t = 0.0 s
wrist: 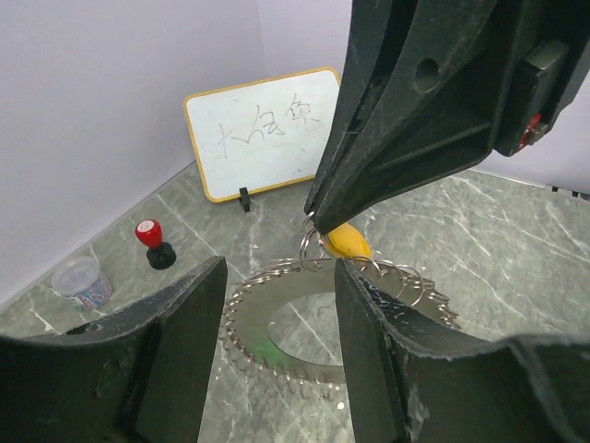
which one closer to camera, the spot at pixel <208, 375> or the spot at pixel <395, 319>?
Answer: the spot at pixel <395, 319>
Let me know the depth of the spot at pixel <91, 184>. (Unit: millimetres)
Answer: 610 millimeters
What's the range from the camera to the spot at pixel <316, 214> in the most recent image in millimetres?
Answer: 157 millimeters
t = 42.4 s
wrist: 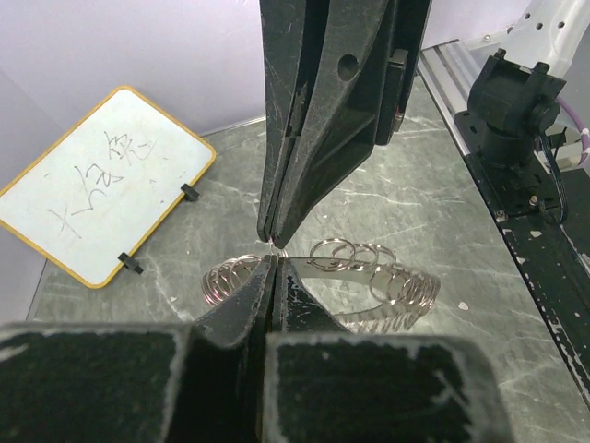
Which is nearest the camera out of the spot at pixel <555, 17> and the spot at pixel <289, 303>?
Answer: the spot at pixel <289, 303>
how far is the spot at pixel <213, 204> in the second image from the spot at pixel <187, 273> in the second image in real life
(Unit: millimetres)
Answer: 128 millimeters
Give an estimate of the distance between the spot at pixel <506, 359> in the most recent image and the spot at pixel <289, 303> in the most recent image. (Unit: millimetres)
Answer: 372 millimeters
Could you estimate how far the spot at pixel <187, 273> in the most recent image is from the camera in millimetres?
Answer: 541 millimeters
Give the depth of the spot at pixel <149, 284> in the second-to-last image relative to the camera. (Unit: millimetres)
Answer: 530 millimeters
